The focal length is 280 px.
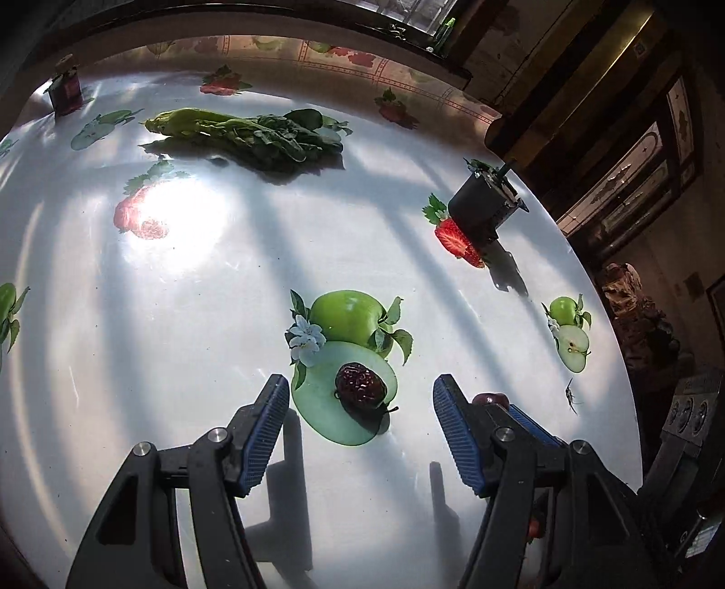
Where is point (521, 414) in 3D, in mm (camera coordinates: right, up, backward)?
(113, -77, -162)

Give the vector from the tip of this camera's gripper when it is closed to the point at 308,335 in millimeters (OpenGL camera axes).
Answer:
(-28, 18, -18)

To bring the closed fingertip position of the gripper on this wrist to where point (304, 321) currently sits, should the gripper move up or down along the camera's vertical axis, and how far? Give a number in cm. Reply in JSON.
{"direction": "up", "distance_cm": 2.6}

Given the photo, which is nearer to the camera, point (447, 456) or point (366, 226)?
point (447, 456)

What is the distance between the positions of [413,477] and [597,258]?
368.6 centimetres

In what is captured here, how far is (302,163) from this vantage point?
21.8cm

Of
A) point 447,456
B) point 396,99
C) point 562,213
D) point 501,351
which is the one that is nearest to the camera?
point 447,456

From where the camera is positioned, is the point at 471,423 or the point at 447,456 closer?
the point at 471,423

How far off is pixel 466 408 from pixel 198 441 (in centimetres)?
8.6

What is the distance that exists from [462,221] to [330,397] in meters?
0.213

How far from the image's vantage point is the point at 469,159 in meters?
0.382

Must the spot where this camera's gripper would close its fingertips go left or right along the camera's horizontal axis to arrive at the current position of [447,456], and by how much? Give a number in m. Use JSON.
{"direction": "right", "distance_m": 0.052}

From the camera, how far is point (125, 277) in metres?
0.117

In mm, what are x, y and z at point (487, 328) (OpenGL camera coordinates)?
(101, -19, -206)

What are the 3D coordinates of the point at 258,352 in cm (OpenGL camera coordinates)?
(-5.2, -2.4, -13.3)

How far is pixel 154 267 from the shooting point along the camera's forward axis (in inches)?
5.04

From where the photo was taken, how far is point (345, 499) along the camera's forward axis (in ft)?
0.370

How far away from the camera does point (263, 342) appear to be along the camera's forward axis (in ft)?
0.448

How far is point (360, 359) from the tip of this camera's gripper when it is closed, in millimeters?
24

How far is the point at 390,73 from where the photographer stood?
323 mm

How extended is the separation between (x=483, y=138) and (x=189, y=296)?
1.798 ft

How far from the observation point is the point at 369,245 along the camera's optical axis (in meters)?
0.199

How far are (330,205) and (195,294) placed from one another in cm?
12.0

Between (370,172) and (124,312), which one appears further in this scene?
(370,172)

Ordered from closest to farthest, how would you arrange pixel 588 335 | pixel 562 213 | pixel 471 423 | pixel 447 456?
pixel 471 423 → pixel 447 456 → pixel 588 335 → pixel 562 213

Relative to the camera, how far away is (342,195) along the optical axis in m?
0.215

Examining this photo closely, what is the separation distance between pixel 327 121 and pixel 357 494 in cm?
35.5
